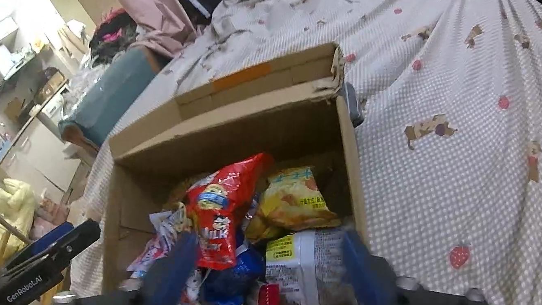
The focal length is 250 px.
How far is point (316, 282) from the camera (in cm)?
18.8
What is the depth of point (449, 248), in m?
0.186
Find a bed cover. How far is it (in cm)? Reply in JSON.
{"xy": [482, 140], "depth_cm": 21.8}
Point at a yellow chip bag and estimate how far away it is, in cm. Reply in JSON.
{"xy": [291, 204], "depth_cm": 20.3}
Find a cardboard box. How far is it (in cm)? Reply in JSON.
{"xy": [282, 107], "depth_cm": 19.2}
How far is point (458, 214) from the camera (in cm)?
19.7
